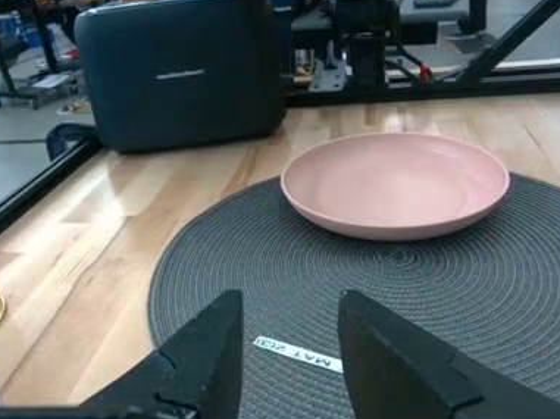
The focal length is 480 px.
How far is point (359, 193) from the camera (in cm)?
44.7
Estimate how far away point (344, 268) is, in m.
0.358
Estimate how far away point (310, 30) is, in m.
1.006
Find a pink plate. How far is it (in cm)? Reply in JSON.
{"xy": [379, 185], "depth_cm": 45.2}
